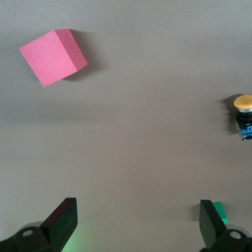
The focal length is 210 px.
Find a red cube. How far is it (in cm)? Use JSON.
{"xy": [53, 56], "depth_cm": 28.7}
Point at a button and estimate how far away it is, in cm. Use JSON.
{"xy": [246, 116], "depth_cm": 35.7}
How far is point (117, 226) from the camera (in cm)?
53.7
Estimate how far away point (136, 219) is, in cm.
52.5
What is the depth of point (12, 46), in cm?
33.6
